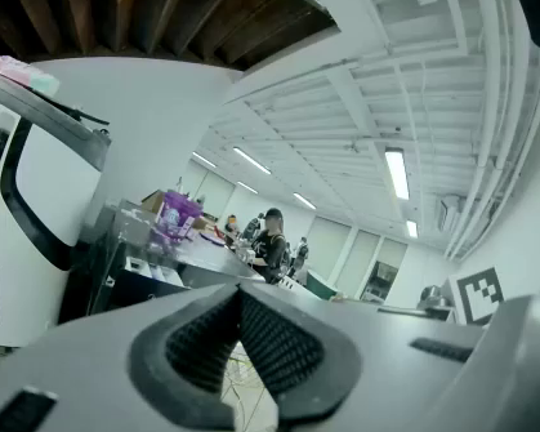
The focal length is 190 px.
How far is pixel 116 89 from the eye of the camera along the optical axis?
43.23 inches

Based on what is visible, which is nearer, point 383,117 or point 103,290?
point 103,290

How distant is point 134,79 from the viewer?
1165 millimetres

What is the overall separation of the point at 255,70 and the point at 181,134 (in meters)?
1.011

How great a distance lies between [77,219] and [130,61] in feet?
5.165

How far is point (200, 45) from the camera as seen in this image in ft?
4.225

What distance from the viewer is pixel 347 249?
17.637 ft

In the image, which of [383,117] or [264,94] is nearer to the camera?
[383,117]

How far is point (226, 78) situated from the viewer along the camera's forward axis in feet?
5.760

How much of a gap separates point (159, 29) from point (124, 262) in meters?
1.553

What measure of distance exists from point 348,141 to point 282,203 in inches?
143.28

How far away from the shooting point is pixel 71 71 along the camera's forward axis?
78.2cm

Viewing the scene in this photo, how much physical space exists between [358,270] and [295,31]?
17.871 ft

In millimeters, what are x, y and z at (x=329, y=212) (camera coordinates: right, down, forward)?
(1673, -93, 5501)

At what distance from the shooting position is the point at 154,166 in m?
1.578

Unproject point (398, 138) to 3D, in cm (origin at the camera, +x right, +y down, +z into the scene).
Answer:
(149.8, -82.9, 196.6)

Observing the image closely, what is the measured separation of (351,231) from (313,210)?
121.7 centimetres

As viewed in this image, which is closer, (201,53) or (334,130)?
(201,53)

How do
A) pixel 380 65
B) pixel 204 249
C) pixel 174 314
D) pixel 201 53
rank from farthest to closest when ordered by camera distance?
pixel 201 53 → pixel 380 65 → pixel 204 249 → pixel 174 314

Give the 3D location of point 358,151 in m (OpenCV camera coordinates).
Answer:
(1.051, -0.721, 2.136)

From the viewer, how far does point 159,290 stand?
1.487 feet

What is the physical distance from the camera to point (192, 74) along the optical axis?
1.496 m

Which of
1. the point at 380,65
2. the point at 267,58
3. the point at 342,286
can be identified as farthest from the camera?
the point at 342,286
